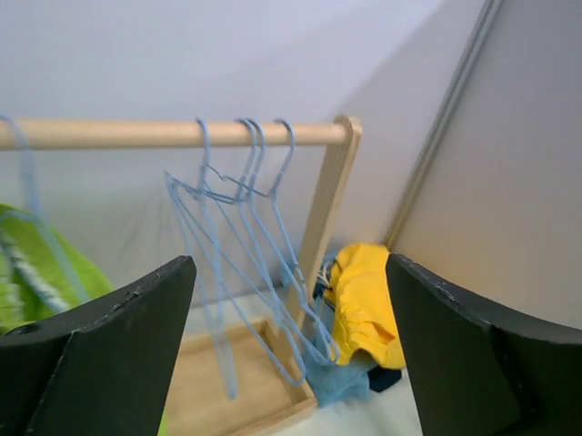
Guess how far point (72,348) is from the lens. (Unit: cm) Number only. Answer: 6.8
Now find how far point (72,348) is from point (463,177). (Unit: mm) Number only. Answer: 989
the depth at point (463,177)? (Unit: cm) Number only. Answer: 92.0
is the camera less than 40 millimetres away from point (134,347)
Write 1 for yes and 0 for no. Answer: 0
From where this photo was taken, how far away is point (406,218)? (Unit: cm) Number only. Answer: 110.2
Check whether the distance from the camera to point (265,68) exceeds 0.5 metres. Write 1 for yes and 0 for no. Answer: 1
